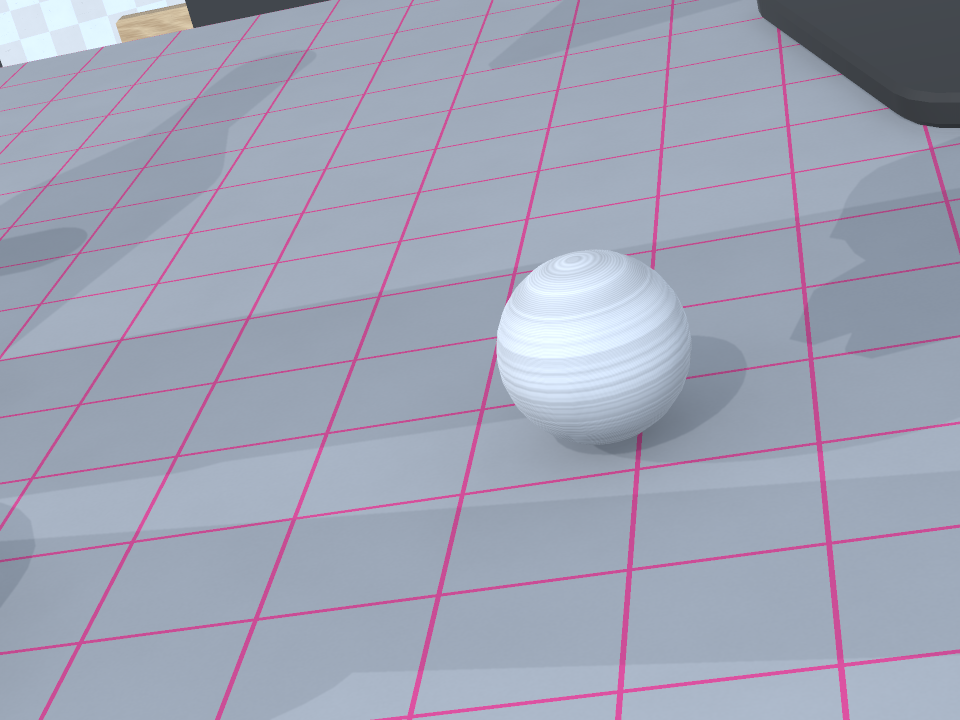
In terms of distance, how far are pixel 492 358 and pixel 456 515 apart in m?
0.069

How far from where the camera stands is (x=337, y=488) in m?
0.391

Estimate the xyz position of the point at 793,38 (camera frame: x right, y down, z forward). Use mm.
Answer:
(99, -102, 584)

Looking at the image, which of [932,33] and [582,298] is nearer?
[582,298]

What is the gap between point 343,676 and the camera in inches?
12.90

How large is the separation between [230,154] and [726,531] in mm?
325

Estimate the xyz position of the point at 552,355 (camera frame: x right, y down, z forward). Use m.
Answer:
(0.014, -0.001, 0.360)

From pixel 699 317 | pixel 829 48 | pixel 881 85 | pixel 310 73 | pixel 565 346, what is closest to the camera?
pixel 565 346

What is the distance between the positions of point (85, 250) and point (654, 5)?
0.746ft

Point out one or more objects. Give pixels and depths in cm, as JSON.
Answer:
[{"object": "ball", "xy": [593, 347], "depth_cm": 35.7}]

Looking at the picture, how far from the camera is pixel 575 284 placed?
14.25 inches

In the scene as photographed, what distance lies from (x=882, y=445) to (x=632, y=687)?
82mm

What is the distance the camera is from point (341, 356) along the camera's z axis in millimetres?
452

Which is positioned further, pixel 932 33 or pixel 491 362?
pixel 932 33

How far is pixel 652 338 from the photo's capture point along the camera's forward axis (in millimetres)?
360

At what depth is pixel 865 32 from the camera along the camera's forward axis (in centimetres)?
54.8

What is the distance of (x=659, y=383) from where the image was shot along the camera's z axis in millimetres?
363

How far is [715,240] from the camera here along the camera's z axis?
462 mm
